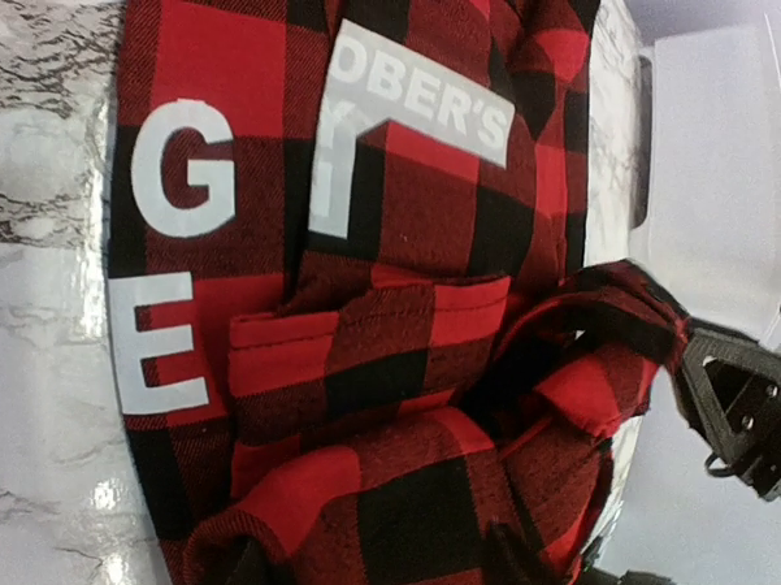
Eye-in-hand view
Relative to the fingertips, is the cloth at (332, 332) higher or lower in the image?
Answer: higher
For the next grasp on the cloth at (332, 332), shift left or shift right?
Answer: left
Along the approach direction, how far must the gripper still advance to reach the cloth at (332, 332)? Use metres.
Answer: 0.040
